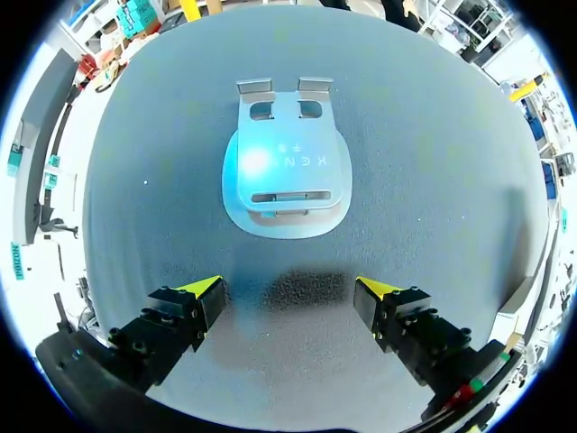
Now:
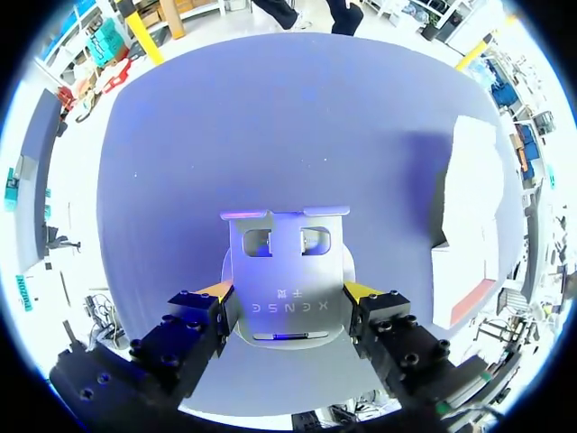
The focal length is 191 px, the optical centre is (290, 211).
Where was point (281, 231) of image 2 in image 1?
moved
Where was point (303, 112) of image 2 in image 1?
[443, 141]
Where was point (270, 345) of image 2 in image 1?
moved
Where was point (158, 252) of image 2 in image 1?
hidden
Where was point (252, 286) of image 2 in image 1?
moved
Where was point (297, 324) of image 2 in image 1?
moved
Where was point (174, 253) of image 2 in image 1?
[225, 342]
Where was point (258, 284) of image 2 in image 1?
moved
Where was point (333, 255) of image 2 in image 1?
moved
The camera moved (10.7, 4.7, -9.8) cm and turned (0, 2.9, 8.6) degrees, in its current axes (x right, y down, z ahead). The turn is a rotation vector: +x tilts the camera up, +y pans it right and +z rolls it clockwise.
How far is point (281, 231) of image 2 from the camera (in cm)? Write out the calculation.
In image 1: it moved, so can't triangulate
Depth ≈ 9.7 cm
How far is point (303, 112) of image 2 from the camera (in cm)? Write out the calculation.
In image 1: (443, 141)
Lens distortion: too large to triangulate
Depth ≈ 23.0 cm
